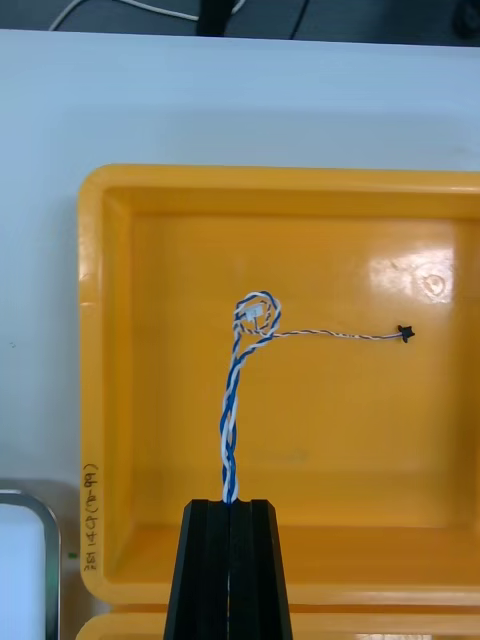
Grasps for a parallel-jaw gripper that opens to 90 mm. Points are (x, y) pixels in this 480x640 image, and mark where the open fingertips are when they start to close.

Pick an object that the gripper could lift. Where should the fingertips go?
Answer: [[240, 457], [250, 367]]

